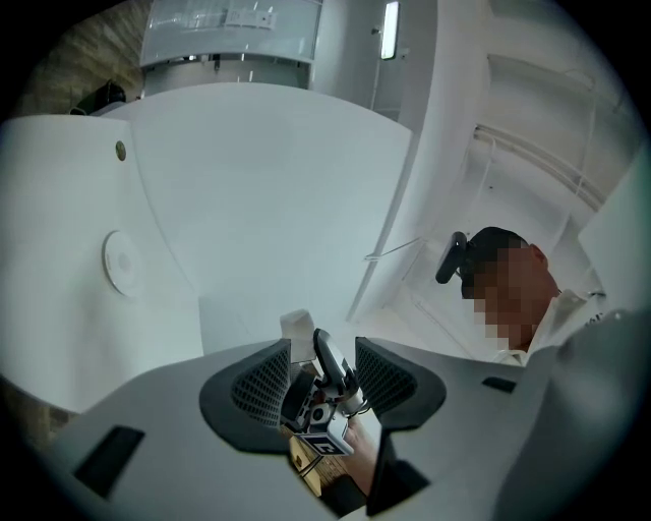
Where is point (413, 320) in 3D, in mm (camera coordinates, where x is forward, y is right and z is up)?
(2333, 1533, -1040)

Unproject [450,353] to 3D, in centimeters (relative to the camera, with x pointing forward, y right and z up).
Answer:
(193.7, 213.6, -159.9)

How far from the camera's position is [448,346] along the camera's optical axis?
76.70 inches

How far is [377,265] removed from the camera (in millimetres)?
1454

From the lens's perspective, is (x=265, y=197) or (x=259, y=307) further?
(x=259, y=307)

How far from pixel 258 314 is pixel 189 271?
58.5 centimetres

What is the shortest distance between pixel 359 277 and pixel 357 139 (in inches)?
46.96

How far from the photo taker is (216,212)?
51.0 centimetres

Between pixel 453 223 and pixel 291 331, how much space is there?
7.299 ft

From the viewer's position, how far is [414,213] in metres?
1.295

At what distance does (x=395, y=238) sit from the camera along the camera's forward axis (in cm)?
134.5

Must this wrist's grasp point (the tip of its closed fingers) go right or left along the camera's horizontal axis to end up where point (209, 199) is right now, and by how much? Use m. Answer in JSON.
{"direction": "left", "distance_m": 0.434}

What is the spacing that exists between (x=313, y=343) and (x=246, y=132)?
0.648 m

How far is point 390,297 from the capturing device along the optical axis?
2.491 m

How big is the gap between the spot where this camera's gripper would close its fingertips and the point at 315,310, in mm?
1406

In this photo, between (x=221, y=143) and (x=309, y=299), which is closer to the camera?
(x=221, y=143)

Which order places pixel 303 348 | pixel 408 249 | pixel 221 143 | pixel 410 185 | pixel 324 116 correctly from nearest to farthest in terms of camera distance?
1. pixel 303 348
2. pixel 221 143
3. pixel 324 116
4. pixel 410 185
5. pixel 408 249

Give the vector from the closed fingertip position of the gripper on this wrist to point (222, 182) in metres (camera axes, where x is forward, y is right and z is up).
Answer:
(0.354, -0.379, 0.334)

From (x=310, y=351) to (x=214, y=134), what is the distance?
65.7 cm

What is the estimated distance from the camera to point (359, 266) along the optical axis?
138.3 centimetres

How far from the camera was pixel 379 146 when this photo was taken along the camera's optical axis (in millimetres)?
726

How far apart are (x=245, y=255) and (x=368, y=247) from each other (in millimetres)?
967

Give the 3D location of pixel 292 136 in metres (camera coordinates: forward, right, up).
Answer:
(0.498, -0.124, 0.479)

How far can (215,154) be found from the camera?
1.292 feet

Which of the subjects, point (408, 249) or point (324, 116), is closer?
point (324, 116)

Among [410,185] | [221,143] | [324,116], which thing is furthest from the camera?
[410,185]

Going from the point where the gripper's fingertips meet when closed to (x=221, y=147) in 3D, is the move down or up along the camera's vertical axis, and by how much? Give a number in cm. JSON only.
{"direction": "up", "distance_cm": 43.4}
